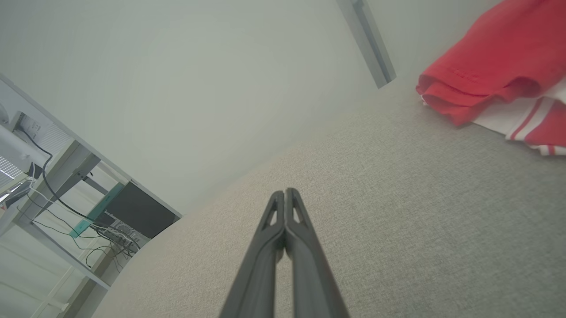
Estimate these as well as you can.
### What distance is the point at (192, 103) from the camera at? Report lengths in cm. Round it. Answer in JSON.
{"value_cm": 72}

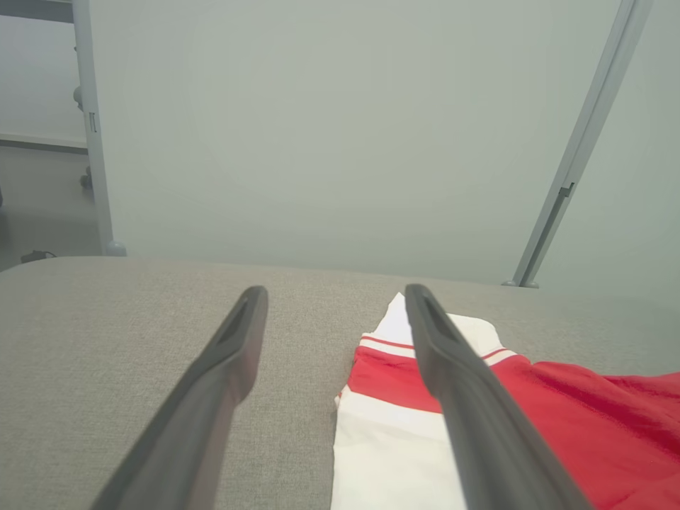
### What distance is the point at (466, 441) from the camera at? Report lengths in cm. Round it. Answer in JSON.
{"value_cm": 6}

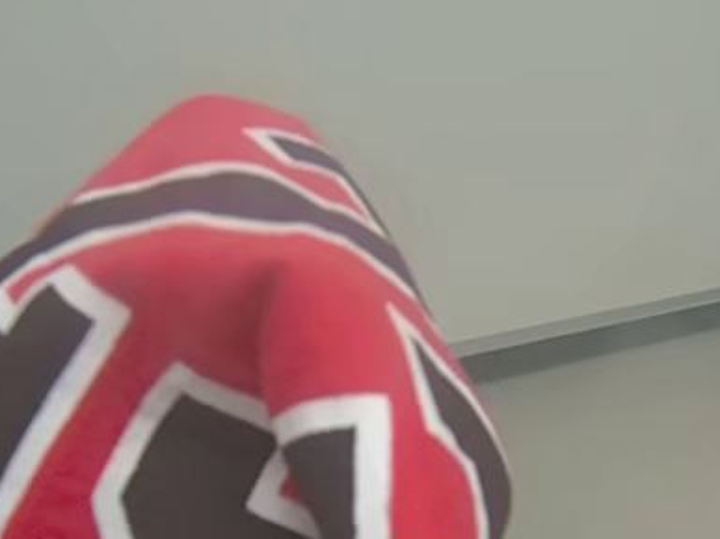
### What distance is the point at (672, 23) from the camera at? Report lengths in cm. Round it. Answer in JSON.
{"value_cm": 70}

